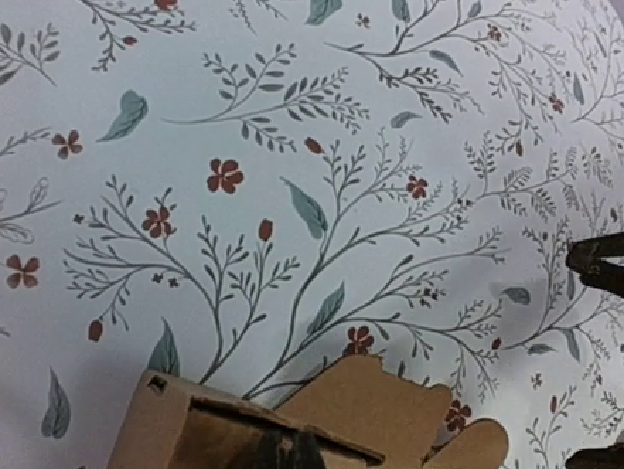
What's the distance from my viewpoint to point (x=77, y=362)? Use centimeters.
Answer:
16.3
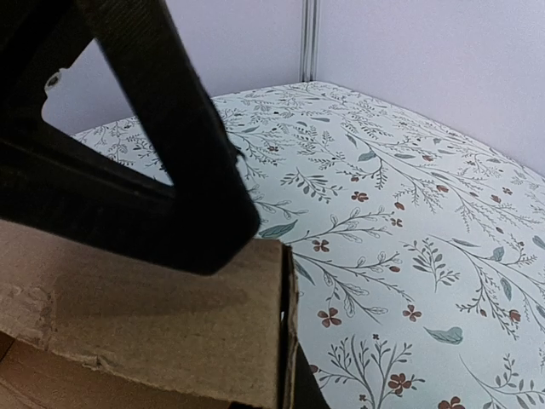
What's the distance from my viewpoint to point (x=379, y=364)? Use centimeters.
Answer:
13.6
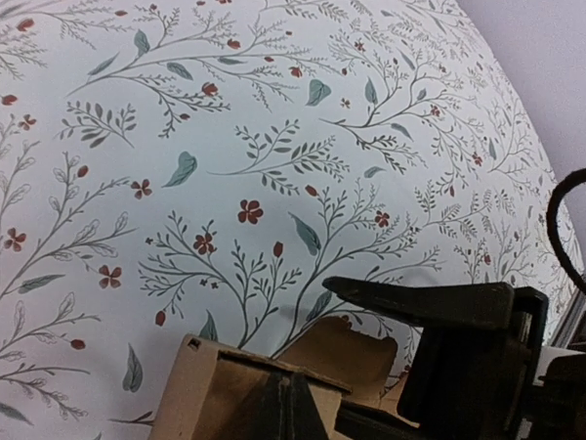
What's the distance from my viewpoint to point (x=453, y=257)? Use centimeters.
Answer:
27.5
